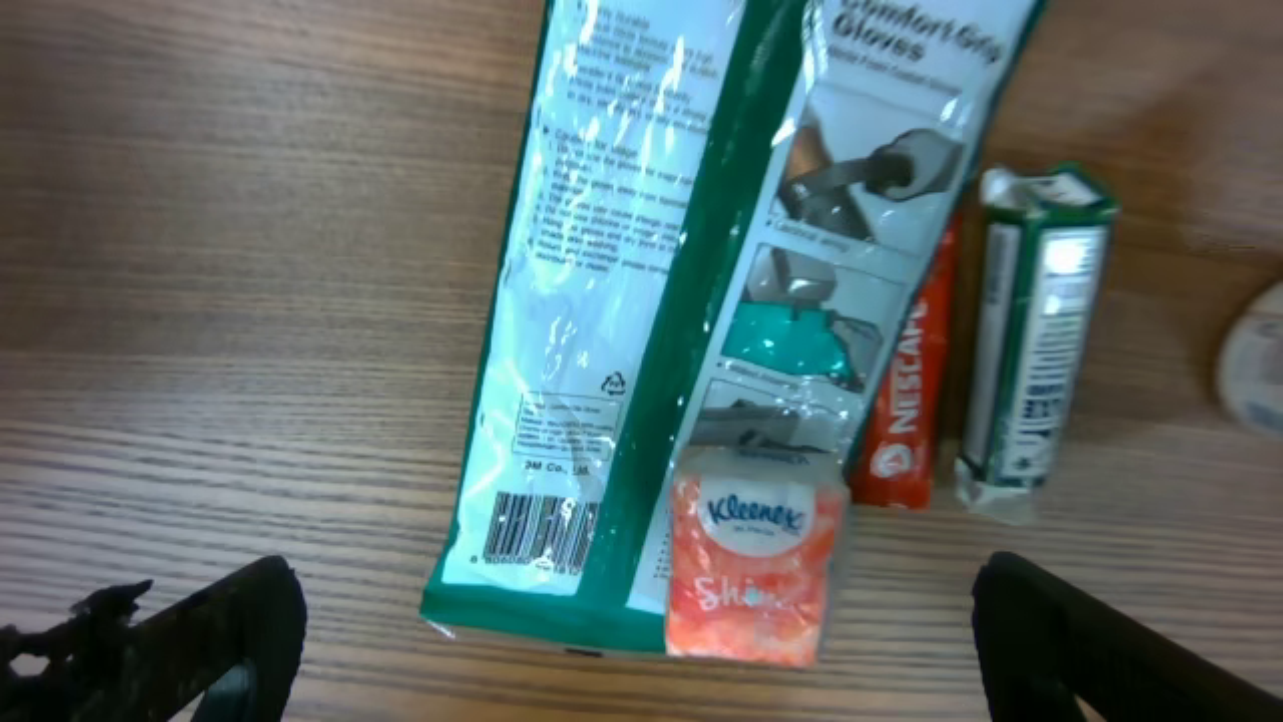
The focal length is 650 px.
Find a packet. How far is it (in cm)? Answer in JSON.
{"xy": [696, 317], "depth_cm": 20.8}
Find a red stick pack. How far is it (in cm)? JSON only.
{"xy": [893, 470], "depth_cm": 23.2}
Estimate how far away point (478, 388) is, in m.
0.211
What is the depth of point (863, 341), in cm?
21.0
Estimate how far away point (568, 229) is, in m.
0.194
